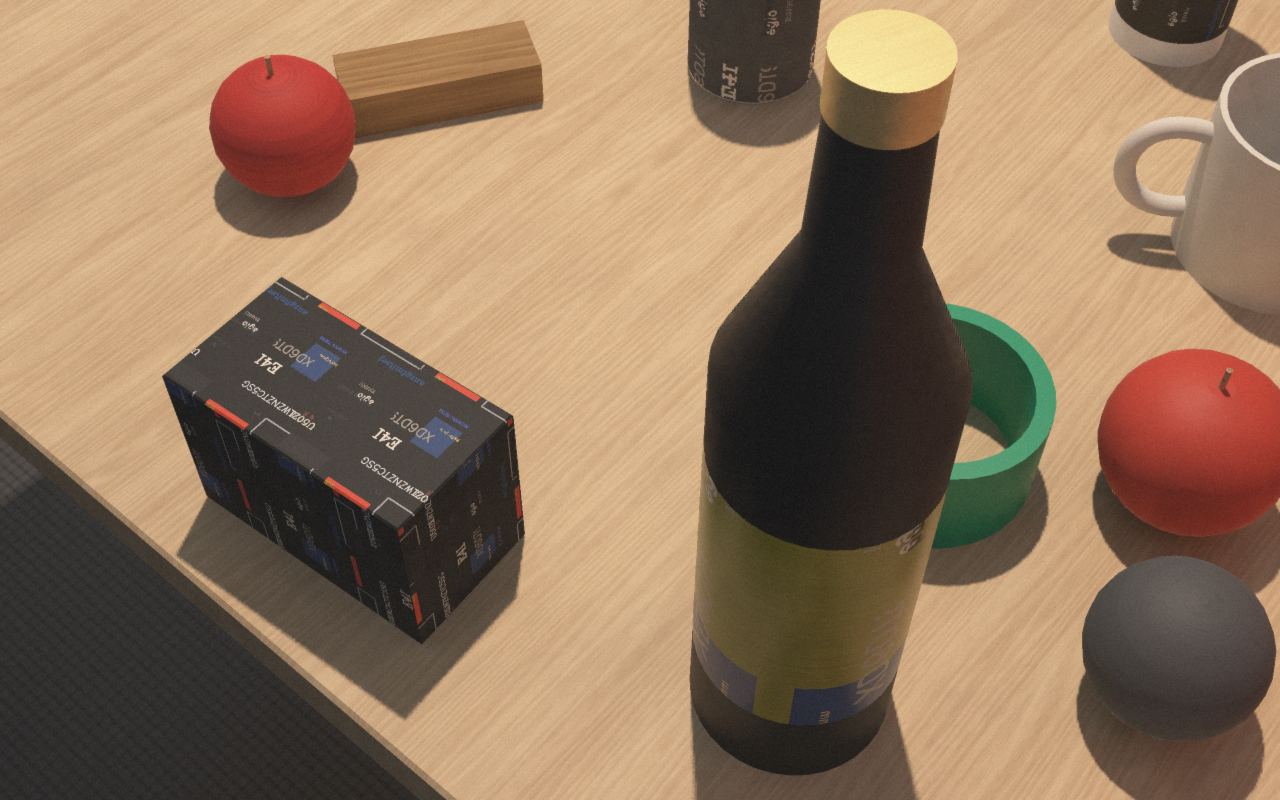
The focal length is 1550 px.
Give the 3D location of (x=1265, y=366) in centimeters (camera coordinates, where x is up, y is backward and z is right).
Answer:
(1.5, -68.9, 27.9)

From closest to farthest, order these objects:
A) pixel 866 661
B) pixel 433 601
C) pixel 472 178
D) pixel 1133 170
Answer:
pixel 866 661
pixel 433 601
pixel 1133 170
pixel 472 178

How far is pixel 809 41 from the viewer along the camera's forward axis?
2.560 ft

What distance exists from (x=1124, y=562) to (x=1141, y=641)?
9.2 cm

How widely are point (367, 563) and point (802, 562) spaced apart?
0.193 metres

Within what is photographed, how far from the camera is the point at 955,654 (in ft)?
1.961

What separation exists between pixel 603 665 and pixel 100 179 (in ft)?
1.210

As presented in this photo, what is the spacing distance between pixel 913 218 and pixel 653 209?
0.377m

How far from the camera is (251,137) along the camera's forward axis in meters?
0.709

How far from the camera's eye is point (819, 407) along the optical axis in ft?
1.353

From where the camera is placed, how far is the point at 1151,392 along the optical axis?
1.965 ft

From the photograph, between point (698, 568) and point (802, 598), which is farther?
point (698, 568)

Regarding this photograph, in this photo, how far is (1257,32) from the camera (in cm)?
83.7

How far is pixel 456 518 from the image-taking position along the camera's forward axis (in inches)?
22.49

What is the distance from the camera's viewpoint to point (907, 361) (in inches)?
16.07

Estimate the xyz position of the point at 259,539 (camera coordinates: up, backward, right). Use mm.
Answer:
(-57, -630, -155)

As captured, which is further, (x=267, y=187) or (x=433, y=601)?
(x=267, y=187)
